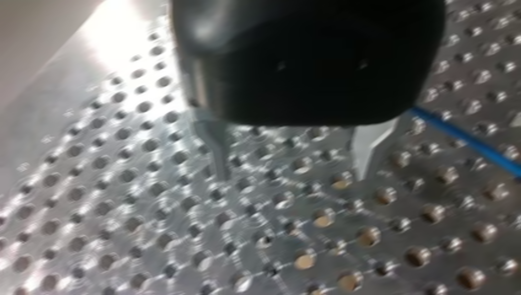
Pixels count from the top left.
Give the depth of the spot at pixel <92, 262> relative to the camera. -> about 174 mm
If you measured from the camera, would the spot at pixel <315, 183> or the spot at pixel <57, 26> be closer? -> the spot at pixel <315, 183>
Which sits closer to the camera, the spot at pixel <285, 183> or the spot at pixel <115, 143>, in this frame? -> the spot at pixel <285, 183>
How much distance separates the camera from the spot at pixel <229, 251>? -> about 165 mm
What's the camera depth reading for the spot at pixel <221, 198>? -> about 179 mm
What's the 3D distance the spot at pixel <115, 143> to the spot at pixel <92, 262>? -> about 66 mm
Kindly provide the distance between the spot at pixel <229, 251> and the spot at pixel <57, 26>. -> about 220 mm
